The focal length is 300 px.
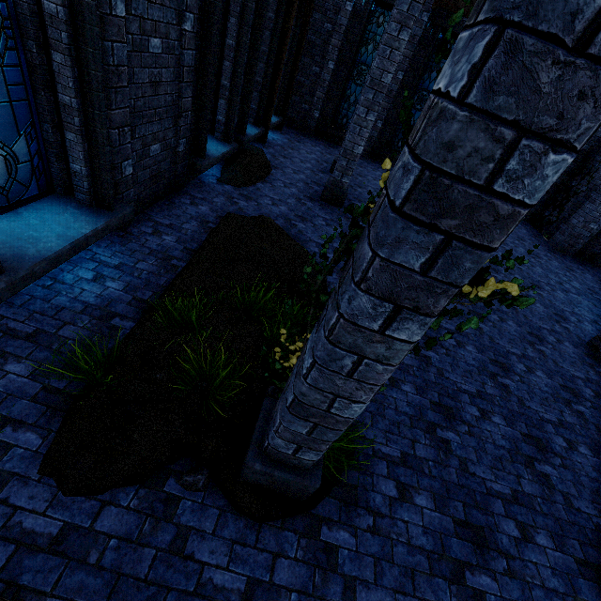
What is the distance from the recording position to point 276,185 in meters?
8.83

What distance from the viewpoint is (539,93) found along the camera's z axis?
0.90 meters

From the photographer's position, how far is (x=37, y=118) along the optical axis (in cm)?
357

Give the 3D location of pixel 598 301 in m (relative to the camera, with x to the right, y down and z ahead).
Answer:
(10.04, 0.05, 10.12)

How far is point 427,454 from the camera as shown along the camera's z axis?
3783 millimetres

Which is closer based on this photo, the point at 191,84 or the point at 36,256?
the point at 36,256

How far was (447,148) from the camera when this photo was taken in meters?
1.03

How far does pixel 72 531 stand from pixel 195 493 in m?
0.91

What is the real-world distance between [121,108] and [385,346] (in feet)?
15.9

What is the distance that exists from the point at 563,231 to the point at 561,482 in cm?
1338

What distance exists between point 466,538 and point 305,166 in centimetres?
1096

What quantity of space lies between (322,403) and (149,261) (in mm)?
4001

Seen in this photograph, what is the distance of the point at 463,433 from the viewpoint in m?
4.20

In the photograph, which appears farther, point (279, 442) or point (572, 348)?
point (572, 348)

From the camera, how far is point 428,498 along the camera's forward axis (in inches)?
133

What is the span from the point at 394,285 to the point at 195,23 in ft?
21.0

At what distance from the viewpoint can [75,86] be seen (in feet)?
11.1

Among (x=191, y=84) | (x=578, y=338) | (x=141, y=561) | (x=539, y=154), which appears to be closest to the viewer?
(x=539, y=154)

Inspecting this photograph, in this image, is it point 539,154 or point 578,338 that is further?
point 578,338

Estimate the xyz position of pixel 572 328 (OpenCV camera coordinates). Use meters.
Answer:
(7.13, 0.73, 7.88)

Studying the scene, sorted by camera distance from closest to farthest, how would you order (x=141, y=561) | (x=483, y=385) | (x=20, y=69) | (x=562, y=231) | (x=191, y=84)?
(x=141, y=561), (x=20, y=69), (x=483, y=385), (x=191, y=84), (x=562, y=231)

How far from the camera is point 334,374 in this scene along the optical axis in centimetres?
181

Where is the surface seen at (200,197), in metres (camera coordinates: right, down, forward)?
(-2.28, -2.35, 6.86)
